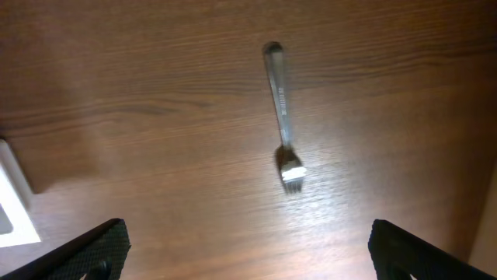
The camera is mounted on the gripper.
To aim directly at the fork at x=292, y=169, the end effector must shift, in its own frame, down.
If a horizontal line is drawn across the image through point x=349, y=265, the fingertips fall above it.
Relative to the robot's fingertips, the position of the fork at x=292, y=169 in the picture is higher.
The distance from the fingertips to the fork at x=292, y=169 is 8.9 inches.
